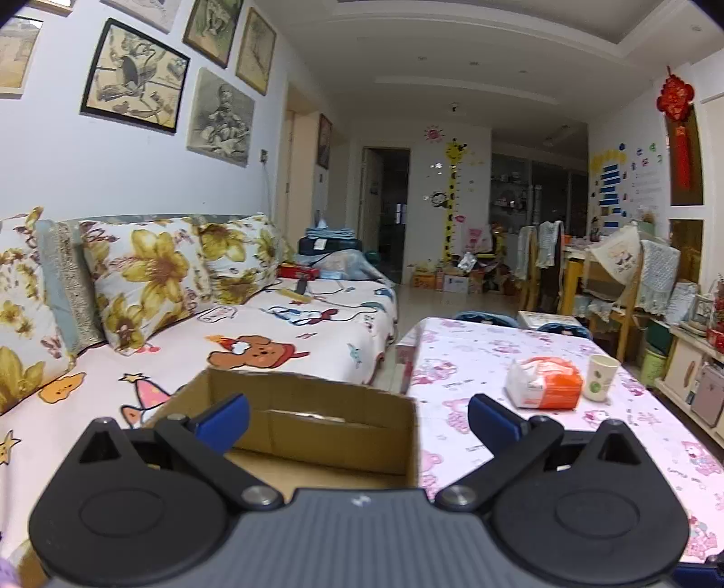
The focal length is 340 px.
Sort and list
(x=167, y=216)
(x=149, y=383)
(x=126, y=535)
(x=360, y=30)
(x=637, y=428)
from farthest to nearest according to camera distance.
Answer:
(x=360, y=30) → (x=167, y=216) → (x=149, y=383) → (x=637, y=428) → (x=126, y=535)

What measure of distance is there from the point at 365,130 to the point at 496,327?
3.514 m

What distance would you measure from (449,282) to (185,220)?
3.189m

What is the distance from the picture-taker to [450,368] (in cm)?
61.9

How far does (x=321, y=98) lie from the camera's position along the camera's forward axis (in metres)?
2.521

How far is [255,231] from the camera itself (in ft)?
4.384

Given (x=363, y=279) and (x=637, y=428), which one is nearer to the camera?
(x=637, y=428)

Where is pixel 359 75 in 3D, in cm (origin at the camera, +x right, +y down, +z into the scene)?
(-0.3, -211.6, 242.0)

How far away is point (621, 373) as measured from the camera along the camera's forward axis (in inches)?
23.91

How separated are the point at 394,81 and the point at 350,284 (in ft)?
6.912

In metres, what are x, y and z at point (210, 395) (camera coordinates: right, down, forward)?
(-0.136, 0.071, 0.283)

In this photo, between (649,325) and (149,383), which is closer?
(149,383)

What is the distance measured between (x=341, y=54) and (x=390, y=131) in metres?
1.623

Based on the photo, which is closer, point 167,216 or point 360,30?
point 167,216

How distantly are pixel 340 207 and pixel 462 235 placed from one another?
143.4 cm

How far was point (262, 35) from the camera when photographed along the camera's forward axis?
1.387 metres

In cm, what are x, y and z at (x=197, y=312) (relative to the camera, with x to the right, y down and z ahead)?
(-51.8, -1.5, 99.3)

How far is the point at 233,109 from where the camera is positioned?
54.39 inches

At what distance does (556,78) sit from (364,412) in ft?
9.689

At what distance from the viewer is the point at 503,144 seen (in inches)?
144.94

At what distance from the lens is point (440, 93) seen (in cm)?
261.8

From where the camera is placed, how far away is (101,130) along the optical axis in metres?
0.700

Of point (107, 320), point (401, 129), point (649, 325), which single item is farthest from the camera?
point (401, 129)
